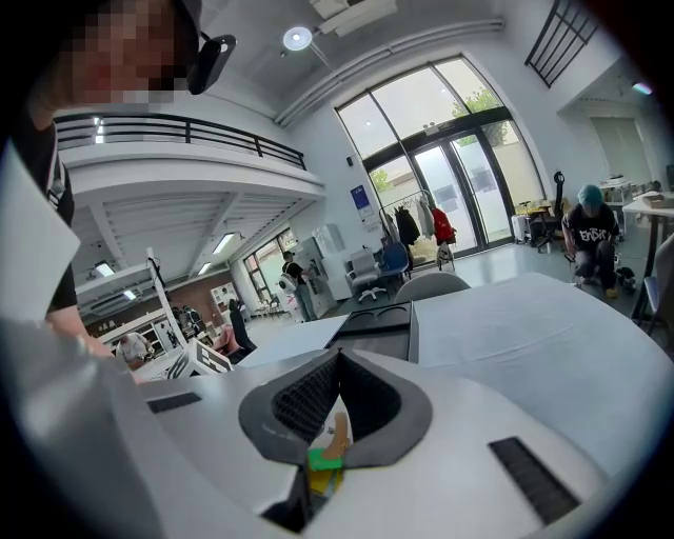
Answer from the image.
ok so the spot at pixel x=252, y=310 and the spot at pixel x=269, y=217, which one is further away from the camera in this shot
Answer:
The spot at pixel x=252, y=310
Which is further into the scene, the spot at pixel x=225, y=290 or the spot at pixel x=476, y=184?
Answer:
The spot at pixel x=225, y=290
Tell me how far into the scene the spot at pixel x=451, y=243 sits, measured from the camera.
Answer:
260 centimetres
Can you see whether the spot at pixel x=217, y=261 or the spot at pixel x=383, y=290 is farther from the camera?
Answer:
The spot at pixel x=217, y=261
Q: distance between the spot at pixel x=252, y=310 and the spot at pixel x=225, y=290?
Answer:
124 centimetres
